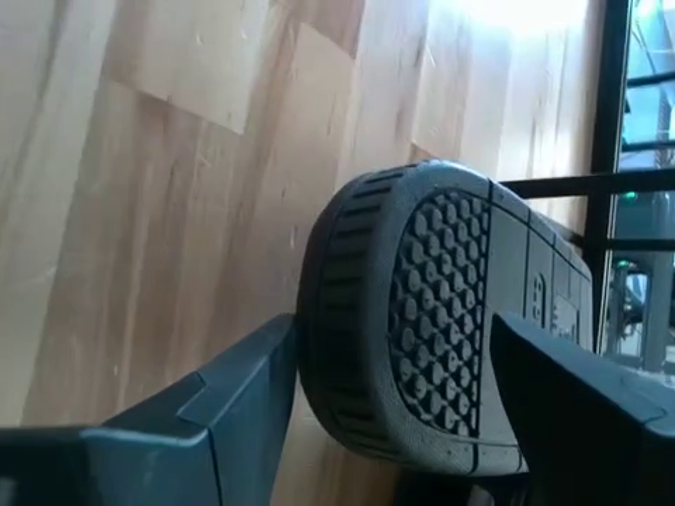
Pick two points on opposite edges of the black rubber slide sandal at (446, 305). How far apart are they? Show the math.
True size ~ 7.7 cm
Edges: (404, 463), (481, 176)
Size in the image = sqrt((481 - 404)**2 + (463 - 176)**2) = 297 px
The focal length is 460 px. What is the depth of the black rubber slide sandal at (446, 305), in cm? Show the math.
Distance = focal length * true size / size in the image = 460 * 7.7 / 297 = 11.9 cm
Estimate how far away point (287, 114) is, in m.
0.16
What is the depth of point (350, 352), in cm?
9.6
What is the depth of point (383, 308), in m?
0.10
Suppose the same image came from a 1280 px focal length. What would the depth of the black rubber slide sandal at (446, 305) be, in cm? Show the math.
Distance = focal length * true size / size in the image = 1280 * 7.7 / 297 = 33.2 cm
